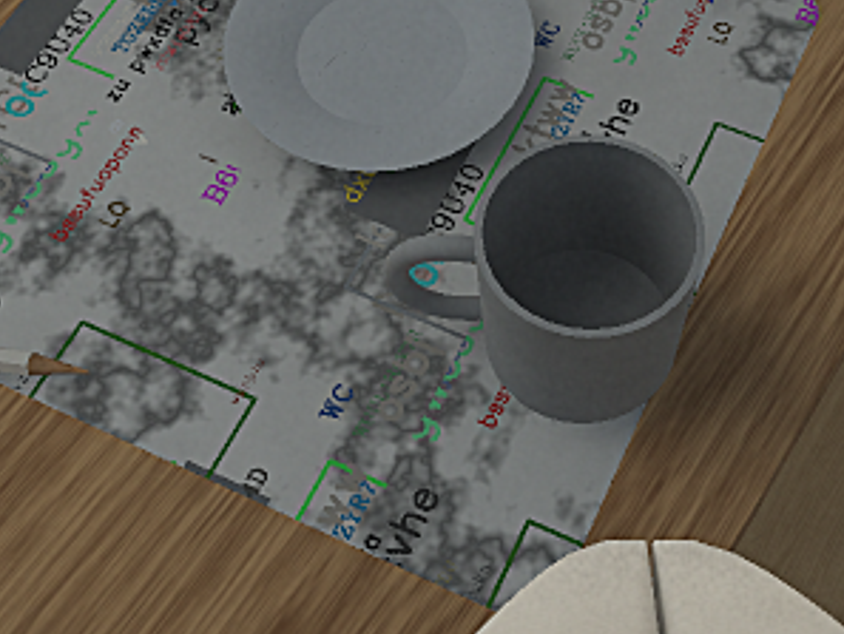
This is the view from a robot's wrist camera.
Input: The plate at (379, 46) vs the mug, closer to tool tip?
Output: The mug.
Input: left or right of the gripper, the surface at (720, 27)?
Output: Right.
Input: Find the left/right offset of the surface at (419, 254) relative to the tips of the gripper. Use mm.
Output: 71 millimetres to the left.
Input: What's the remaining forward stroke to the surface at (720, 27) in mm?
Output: Roughly 406 millimetres.
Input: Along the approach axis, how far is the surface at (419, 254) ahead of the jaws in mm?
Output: Roughly 232 millimetres.
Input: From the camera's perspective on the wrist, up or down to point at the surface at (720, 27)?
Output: Up.
